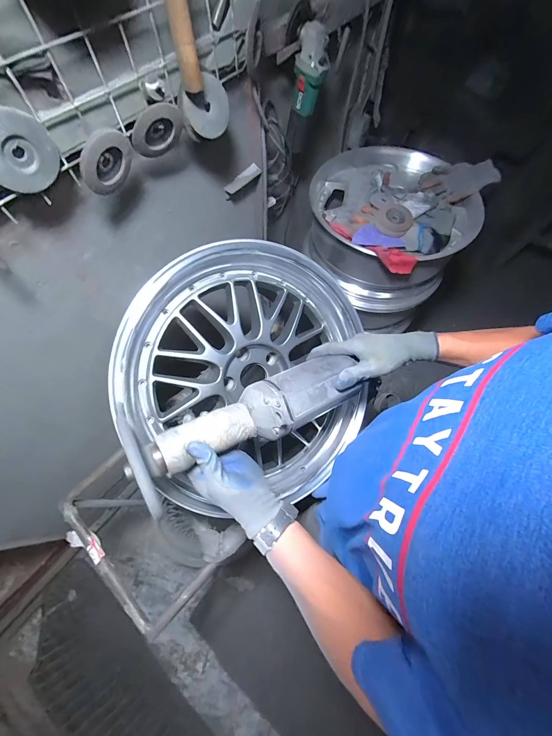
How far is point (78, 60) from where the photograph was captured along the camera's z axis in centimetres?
37.8

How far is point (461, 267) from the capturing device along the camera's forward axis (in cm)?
169.3

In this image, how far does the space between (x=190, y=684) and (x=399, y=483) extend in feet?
4.252

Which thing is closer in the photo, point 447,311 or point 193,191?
point 193,191

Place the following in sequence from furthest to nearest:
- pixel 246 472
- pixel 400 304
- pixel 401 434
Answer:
pixel 400 304
pixel 246 472
pixel 401 434

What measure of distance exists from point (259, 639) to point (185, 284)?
1.255m

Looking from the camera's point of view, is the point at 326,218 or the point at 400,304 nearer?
the point at 326,218

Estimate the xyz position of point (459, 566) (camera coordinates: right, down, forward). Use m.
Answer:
(0.111, 0.120, 0.173)

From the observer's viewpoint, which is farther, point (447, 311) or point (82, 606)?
point (447, 311)

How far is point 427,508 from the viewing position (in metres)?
0.214

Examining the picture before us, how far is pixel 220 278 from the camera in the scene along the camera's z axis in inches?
21.57

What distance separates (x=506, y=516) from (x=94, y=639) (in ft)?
5.061

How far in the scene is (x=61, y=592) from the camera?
1095 millimetres

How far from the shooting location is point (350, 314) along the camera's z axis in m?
0.626

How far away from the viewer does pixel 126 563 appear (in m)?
1.135

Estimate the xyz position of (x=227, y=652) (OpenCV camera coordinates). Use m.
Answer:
(-0.173, 1.021, 1.027)

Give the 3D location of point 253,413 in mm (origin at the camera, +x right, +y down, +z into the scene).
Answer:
(-34, 69, 436)

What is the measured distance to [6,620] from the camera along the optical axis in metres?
1.034

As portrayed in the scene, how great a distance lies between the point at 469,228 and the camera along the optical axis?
2.665 ft

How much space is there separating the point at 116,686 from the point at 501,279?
2.594 metres

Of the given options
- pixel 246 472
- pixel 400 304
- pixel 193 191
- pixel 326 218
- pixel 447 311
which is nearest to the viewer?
pixel 246 472

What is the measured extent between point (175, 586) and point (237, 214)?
1.355m

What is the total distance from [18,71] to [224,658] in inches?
61.34
